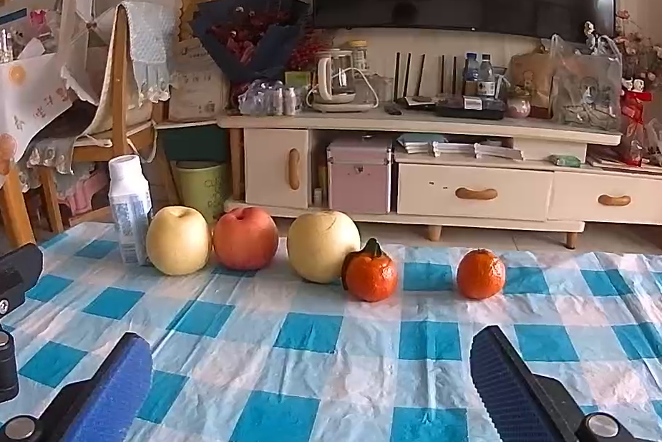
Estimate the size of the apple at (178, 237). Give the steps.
Physical size ≈ 8.0 cm
Edges: (178, 206), (178, 275)
Size in pixels = 275 - 206 = 69 px
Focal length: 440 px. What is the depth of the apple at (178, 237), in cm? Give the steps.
Depth = focal length × physical size / size in pixels = 440 × 8.0 / 69 = 51.0 cm
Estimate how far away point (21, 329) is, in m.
0.389
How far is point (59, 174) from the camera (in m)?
1.600
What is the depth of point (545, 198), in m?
1.367
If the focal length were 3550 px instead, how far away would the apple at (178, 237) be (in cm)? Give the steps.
Depth = focal length × physical size / size in pixels = 3550 × 8.0 / 69 = 411.6 cm
